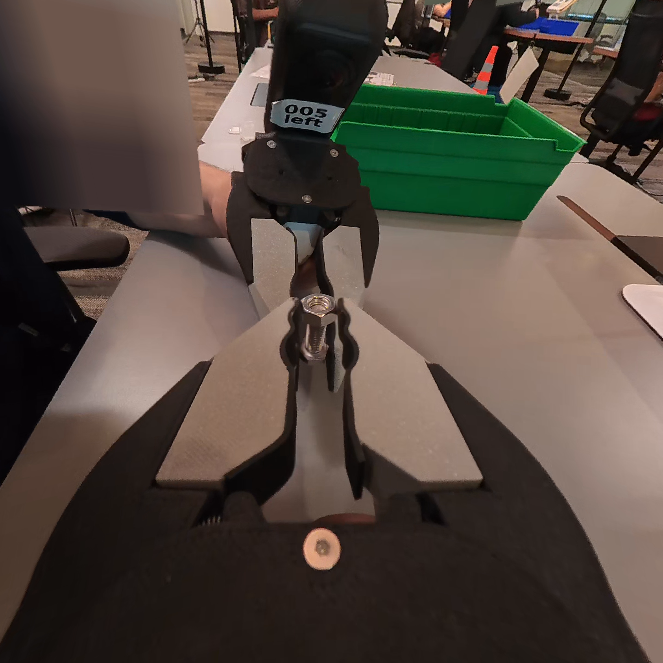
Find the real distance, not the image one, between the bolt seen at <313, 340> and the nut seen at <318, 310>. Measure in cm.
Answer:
2 centimeters.
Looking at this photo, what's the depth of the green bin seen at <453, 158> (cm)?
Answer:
38 centimeters.
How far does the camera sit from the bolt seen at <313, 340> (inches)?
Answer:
6 inches.
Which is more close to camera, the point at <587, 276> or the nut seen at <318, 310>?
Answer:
The nut seen at <318, 310>.
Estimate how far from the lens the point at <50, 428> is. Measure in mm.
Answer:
196 millimeters.
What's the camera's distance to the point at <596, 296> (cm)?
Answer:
35 centimeters.
